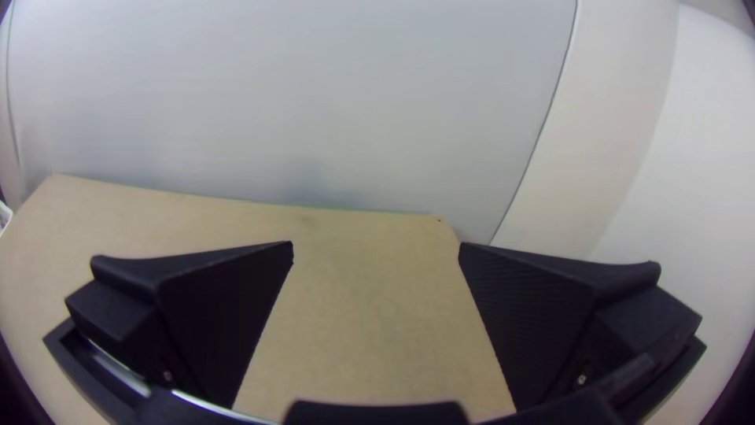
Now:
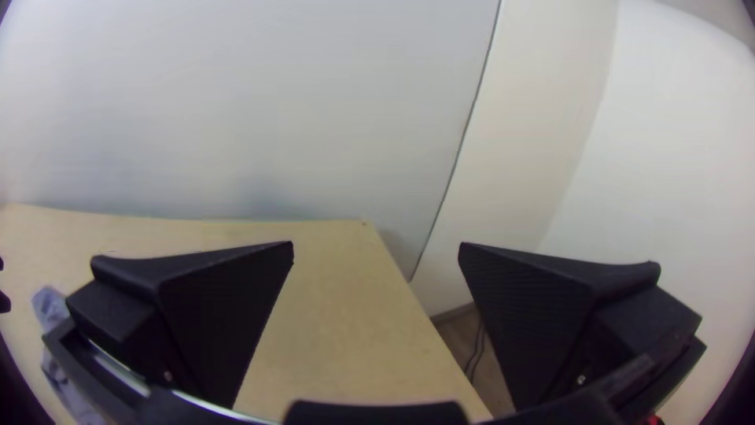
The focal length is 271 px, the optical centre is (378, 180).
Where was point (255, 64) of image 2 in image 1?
[337, 49]
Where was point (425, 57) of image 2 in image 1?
[506, 51]
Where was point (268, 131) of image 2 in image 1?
[349, 118]
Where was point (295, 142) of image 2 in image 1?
[376, 132]
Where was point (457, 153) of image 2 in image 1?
[531, 152]
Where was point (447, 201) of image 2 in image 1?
[517, 199]
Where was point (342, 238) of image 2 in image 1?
[419, 232]
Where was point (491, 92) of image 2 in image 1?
[565, 91]
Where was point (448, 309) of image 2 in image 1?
hidden
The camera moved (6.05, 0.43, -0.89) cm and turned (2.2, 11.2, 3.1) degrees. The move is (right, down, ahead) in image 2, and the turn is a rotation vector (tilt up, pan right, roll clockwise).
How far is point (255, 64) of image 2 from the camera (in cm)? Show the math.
Match in image 1: (337, 49)
Lens distortion: too large to triangulate
Depth ≈ 44.9 cm
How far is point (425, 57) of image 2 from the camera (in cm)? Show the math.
Match in image 1: (506, 51)
Lens distortion: too large to triangulate
Depth ≈ 58.4 cm
